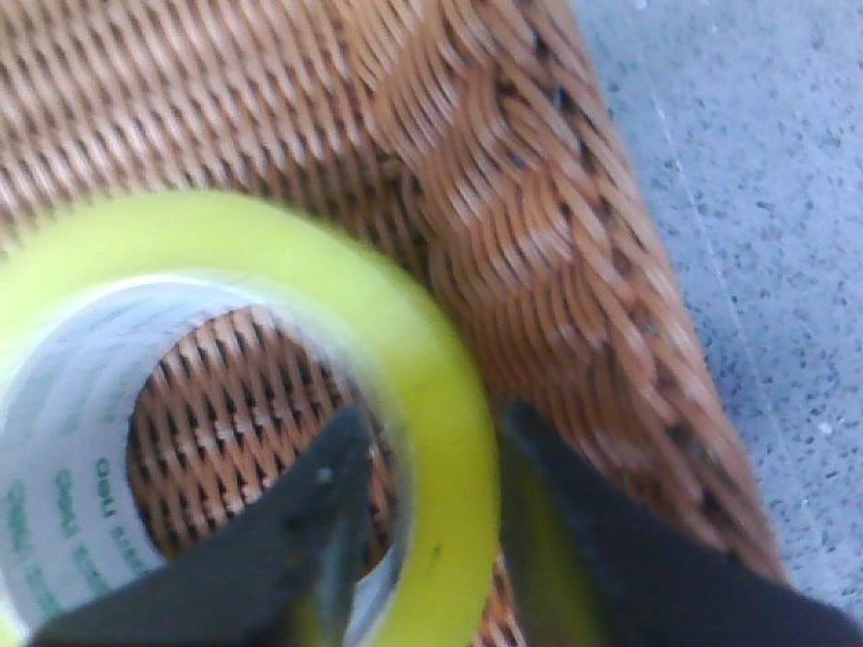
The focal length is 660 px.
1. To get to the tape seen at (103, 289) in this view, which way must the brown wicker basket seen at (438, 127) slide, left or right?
left
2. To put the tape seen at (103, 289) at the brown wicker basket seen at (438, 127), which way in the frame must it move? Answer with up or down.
up
